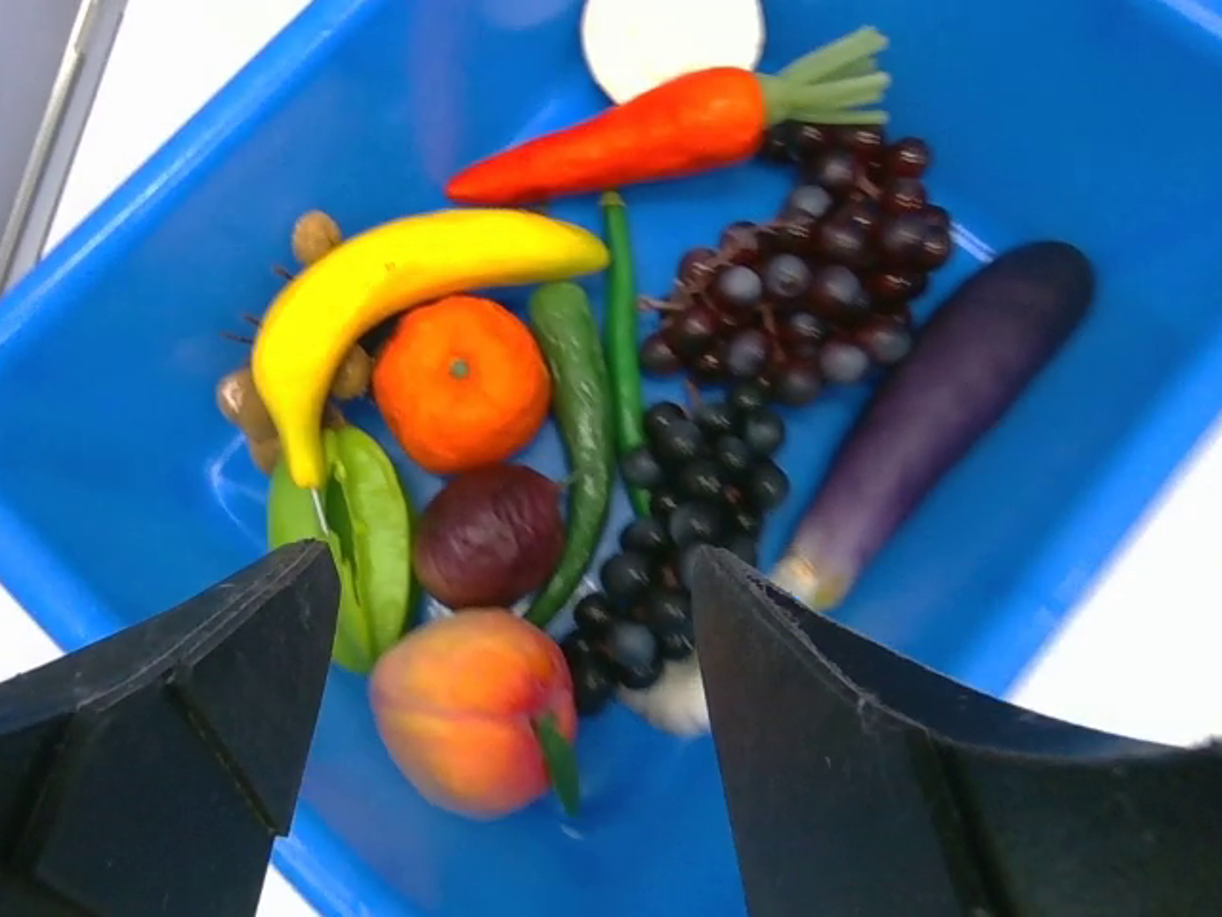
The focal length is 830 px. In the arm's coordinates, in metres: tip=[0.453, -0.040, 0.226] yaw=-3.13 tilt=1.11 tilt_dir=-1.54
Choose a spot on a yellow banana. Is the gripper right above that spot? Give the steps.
Yellow banana: pixel (426, 256)
Spot straight below the gripper: (546, 610)
Offset right in the image ≈ -0.044 m
Offset up in the image ≈ 0.132 m
Image right, in the arm's axes = (cos(yaw), sin(yaw)) = (cos(-3.13), sin(-3.13)) = (-1.000, -0.012)
Image up, in the arm's axes = (-sin(yaw), cos(yaw)) = (0.012, -1.000)
Move = offset right * image right + offset up * image up = -0.044 * (-1.000, -0.012) + 0.132 * (0.012, -1.000) = (0.046, -0.131) m
Target = tip + move = (0.453, -0.040) + (0.046, -0.131) = (0.499, -0.171) m
Length of the move = sqrt(0.046^2 + (-0.131)^2) = 0.139 m
Lined up (within 0.02 m)? 0.139 >= 0.02, so no
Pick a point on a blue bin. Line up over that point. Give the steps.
Blue bin: pixel (1123, 123)
Spot straight below the gripper: (546, 610)
Offset right in the image ≈ 0.213 m
Offset up in the image ≈ 0.172 m
Image right, in the arm's axes = (cos(yaw), sin(yaw)) = (cos(-3.13), sin(-3.13)) = (-1.000, -0.012)
Image up, in the arm's axes = (-sin(yaw), cos(yaw)) = (0.012, -1.000)
Move = offset right * image right + offset up * image up = 0.213 * (-1.000, -0.012) + 0.172 * (0.012, -1.000) = (-0.211, -0.175) m
Target = tip + move = (0.453, -0.040) + (-0.211, -0.175) = (0.242, -0.215) m
Length of the move = sqrt((-0.211)^2 + (-0.175)^2) = 0.274 m
Lined up before the move (within 0.02 m)? 0.274 >= 0.02, so no
